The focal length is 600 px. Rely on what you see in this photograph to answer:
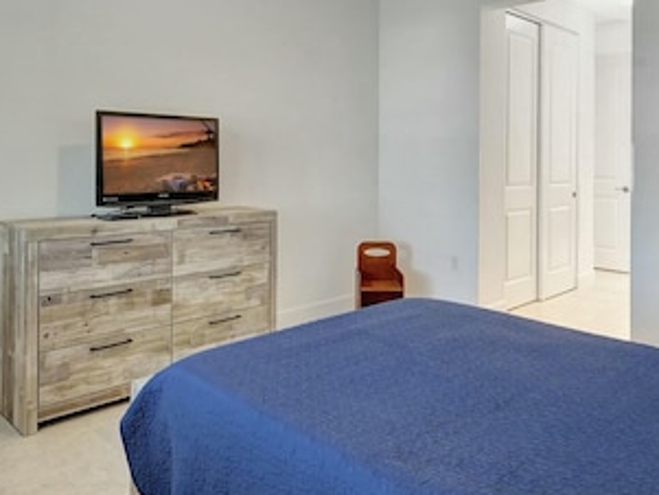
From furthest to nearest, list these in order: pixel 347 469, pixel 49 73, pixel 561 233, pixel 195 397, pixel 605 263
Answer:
pixel 605 263 > pixel 561 233 > pixel 49 73 > pixel 195 397 > pixel 347 469

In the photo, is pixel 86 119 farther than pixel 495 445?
Yes

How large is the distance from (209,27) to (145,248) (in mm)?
1535

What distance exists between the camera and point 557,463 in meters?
1.33

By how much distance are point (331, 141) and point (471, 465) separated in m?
3.45

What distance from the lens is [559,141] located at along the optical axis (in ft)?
17.4

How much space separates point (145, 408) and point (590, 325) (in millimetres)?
3703

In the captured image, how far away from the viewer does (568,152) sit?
5.44m

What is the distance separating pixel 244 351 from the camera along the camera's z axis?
6.33 ft

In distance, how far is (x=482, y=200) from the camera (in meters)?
4.40

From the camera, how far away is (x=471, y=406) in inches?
62.8

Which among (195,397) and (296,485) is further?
(195,397)

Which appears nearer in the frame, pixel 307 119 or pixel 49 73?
pixel 49 73

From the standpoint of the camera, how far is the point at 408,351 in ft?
6.54

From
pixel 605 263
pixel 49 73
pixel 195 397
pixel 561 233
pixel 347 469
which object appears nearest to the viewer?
pixel 347 469

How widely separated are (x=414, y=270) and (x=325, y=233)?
2.65ft

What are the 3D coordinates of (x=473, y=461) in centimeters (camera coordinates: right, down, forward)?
(29, 43, 132)

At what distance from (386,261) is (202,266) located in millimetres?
1792

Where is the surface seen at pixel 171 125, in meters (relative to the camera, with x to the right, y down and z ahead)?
(-0.88, -0.68, 3.23)

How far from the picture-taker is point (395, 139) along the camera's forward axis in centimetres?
481

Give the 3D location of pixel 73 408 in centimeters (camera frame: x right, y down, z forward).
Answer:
(-120, 73, 285)

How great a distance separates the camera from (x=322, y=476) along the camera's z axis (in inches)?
53.3

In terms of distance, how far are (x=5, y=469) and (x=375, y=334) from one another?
1580mm
